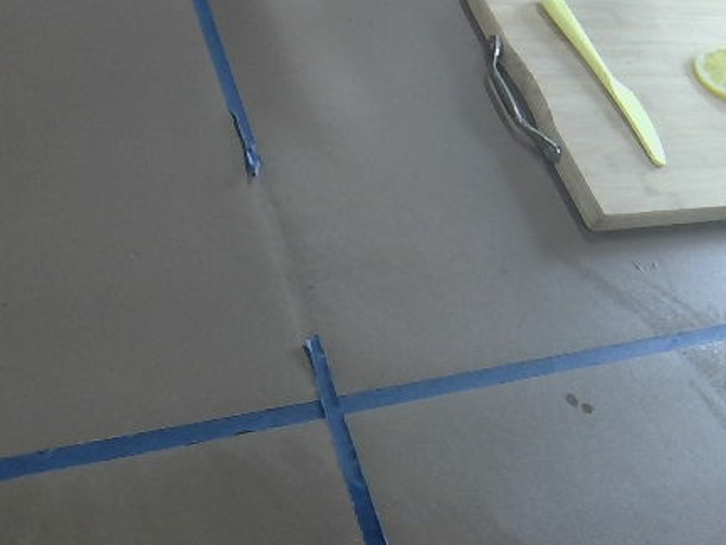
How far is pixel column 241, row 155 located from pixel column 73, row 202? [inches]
4.0 in
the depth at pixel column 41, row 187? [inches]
16.2 in
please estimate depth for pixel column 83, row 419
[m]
0.346 m
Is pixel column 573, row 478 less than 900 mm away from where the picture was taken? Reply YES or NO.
YES
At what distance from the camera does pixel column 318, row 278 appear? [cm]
43.1 cm
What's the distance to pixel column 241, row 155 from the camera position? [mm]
465 mm
